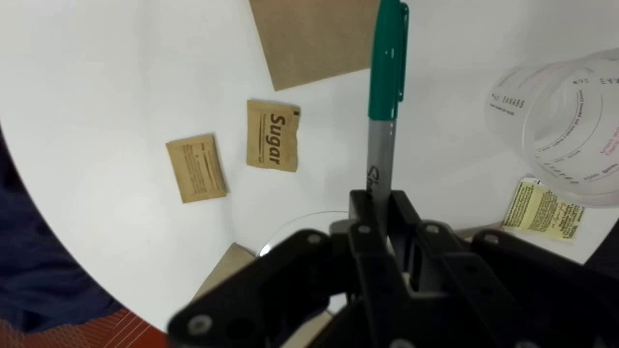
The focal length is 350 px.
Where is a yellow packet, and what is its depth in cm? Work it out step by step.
Position in the image: (541, 208)
Opposite edges: (512, 200), (578, 226)
Span in the image = sqrt((578 - 512)**2 + (226 - 200)**2) = 71 px
True span ~ 6.6 cm
Depth = focal length * true span / span in the image = 350 * 6.6 / 71 = 32.5 cm
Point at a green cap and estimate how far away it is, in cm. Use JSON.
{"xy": [386, 72], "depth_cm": 14.6}
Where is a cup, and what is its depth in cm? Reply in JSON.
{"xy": [575, 130], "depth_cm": 28.5}
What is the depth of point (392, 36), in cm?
14.2
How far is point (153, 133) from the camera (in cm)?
33.4
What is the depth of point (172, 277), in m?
0.39
